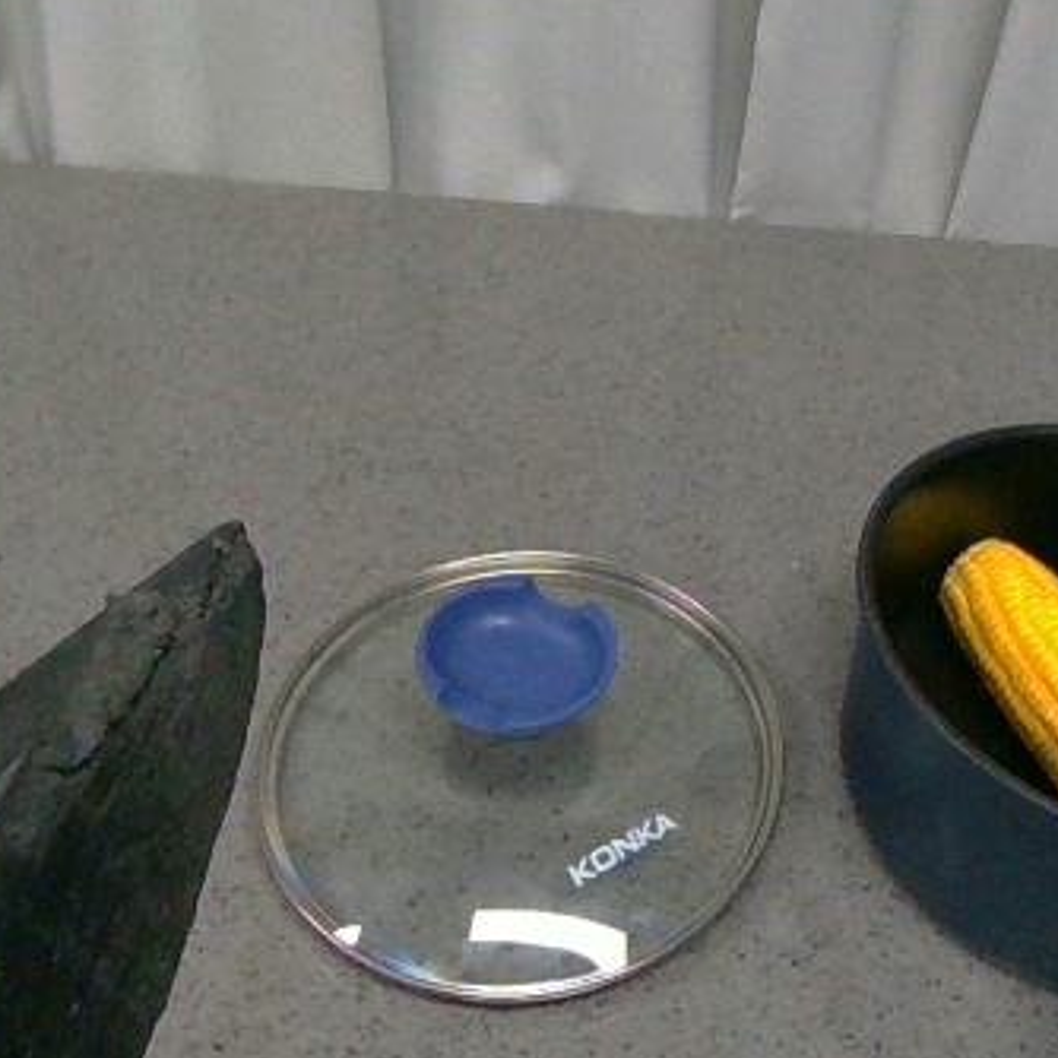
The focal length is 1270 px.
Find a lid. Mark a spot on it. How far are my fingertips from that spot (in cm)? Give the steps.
Where the fingertips would meet: at (791, 570), depth ≈ 10.2 cm
Lid: at (562, 860), depth ≈ 38.2 cm
Ahead = object depth - fingertip depth = 38.2 - 10.2 = 28.0 cm
Right of the fingertips ≈ -4.1 cm
Down from the fingertips ≈ 13.9 cm
Distance = √(ahead² + right² + down²) = √(28.0² + (-4.1)² + 13.9²) = 31.5 cm
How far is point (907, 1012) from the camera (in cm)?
35.2
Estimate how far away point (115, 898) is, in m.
0.08
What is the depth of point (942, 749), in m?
0.33
